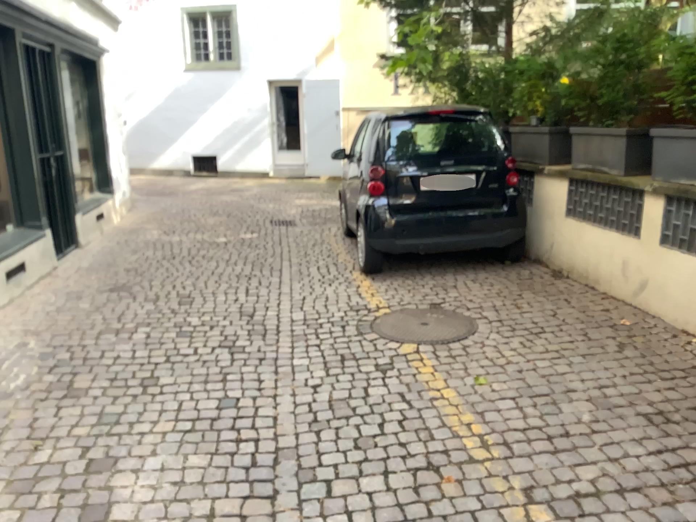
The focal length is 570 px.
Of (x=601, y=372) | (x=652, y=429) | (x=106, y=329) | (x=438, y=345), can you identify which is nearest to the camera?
(x=652, y=429)

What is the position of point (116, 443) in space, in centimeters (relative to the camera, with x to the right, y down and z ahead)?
(-99, 80, 250)

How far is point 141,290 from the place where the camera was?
469 cm

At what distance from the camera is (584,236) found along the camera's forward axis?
4.68 meters

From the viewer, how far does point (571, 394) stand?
9.38ft

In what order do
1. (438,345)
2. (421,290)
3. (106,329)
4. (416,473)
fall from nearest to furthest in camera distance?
(416,473) < (438,345) < (106,329) < (421,290)

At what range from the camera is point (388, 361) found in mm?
3346

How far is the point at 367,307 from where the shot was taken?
431 centimetres

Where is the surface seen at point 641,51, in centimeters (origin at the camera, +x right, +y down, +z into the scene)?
(224, -157, 425)

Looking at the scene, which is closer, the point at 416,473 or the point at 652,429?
the point at 416,473

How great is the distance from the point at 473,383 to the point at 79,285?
349cm

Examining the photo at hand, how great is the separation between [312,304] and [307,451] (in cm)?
200

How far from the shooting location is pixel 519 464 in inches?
91.0

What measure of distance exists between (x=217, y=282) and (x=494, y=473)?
128 inches

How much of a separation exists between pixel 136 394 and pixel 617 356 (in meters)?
2.67

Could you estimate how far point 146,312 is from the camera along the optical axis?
13.7ft

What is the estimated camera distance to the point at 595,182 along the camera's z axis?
178 inches

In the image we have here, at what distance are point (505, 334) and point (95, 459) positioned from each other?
2.48 m

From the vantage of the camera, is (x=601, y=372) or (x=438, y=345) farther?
(x=438, y=345)

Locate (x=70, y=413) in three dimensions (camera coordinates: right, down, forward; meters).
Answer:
(-1.31, 0.73, 2.74)

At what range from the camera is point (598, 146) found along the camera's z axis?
4.55m

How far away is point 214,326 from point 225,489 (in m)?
1.83

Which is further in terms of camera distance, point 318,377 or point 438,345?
point 438,345
